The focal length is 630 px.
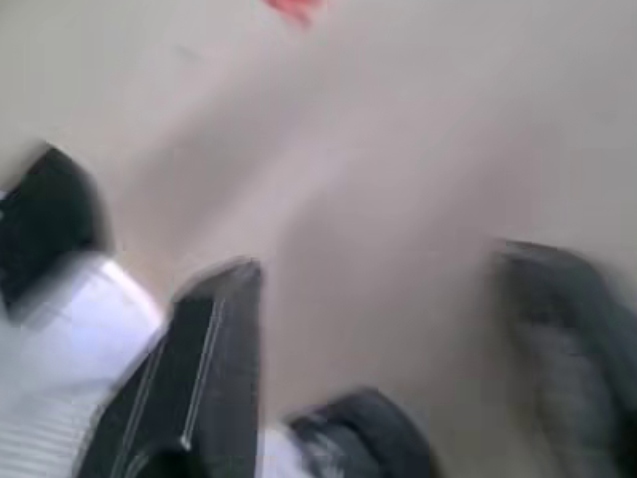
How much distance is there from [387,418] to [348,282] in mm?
26

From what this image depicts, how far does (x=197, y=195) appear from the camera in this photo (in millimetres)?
134

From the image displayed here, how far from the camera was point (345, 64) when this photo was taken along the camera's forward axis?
129 mm

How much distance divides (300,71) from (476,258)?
5.7 cm

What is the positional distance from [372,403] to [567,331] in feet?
0.12

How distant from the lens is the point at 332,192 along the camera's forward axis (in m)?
0.12

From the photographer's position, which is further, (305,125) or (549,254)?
(305,125)

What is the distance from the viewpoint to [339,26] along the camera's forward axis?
13.2cm

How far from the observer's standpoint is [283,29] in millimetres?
138

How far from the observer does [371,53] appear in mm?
127

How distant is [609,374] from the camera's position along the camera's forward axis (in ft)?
0.23

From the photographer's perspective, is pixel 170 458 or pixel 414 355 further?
pixel 414 355

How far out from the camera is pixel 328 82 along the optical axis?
13.0cm

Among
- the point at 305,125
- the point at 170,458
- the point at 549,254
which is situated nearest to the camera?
the point at 170,458

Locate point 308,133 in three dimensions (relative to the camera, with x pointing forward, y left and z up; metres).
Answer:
(0.128, 0.002, 0.022)

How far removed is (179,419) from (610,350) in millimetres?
48

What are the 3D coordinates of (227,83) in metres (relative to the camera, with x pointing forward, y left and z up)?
(0.140, 0.021, 0.035)

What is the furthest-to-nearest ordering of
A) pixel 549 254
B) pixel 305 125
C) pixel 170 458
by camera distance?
pixel 305 125 > pixel 549 254 > pixel 170 458

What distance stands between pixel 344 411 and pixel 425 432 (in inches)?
0.53

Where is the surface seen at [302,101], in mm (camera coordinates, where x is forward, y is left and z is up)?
(131, 3, 29)

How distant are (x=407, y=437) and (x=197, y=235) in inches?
2.40

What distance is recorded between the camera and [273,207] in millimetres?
126

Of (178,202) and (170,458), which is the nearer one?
(170,458)
